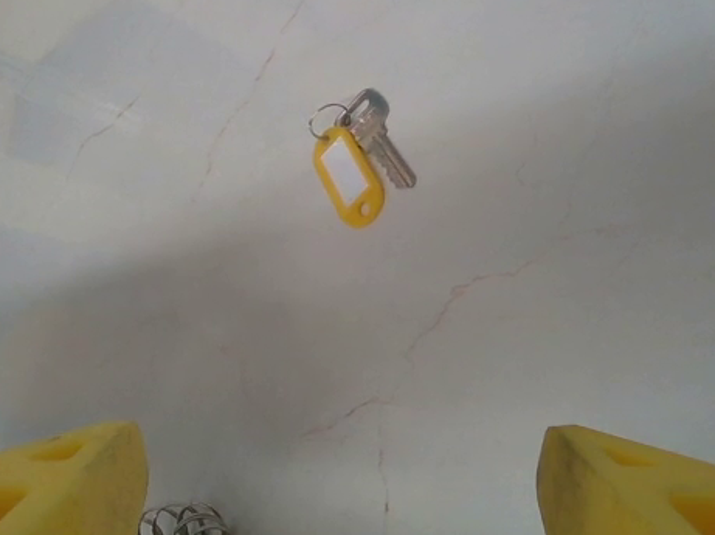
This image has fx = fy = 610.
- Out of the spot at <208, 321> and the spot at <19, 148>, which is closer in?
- the spot at <208, 321>
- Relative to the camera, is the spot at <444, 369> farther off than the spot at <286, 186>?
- no
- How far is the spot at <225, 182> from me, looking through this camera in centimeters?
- about 30.1 cm
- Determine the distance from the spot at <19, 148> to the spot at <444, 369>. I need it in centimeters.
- about 44.5 cm
